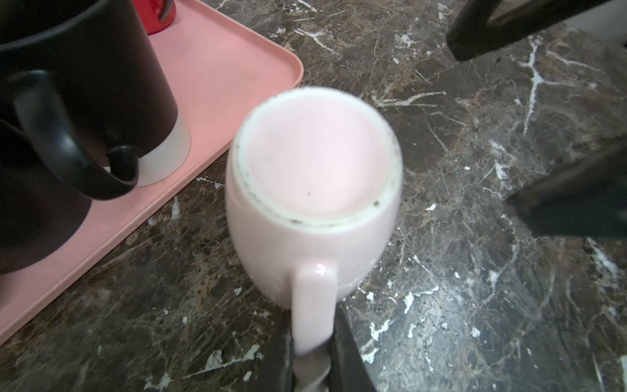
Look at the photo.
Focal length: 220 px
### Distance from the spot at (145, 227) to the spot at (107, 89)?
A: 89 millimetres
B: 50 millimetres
A

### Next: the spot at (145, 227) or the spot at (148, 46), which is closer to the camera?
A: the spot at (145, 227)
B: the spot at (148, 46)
B

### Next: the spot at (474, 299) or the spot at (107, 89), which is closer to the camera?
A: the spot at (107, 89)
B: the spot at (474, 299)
A

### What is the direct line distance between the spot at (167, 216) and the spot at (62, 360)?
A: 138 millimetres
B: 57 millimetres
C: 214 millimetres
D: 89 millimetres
D

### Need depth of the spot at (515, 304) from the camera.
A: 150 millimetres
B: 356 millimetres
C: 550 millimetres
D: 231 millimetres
A

